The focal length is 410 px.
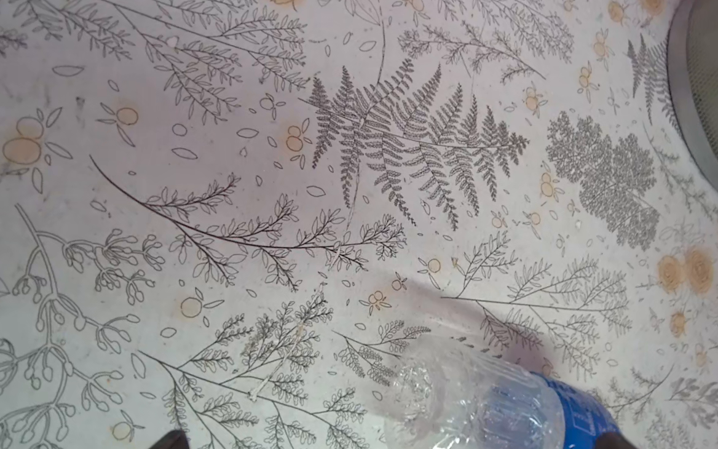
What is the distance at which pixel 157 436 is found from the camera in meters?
0.197

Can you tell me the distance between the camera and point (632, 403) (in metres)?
0.288

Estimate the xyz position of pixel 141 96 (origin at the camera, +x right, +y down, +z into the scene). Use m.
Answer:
(-0.104, -0.058, 0.209)

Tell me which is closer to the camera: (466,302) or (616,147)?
(466,302)

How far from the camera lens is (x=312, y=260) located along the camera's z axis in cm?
22.6

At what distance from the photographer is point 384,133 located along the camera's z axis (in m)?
0.247

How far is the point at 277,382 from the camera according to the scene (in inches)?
8.46

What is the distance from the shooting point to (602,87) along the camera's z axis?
311mm

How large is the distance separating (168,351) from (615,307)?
11.54 inches

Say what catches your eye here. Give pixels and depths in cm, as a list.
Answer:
- bottle (492, 432): 19.1 cm

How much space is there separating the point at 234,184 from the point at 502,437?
0.175m

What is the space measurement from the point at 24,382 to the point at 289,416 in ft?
0.363

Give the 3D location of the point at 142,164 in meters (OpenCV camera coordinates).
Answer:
(-0.101, -0.027, 0.206)

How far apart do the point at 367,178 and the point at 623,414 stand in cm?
24.6

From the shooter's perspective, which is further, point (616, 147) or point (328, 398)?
point (616, 147)

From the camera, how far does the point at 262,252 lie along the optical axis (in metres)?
0.219

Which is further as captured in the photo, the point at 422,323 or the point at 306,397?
the point at 422,323

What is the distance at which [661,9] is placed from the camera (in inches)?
13.62
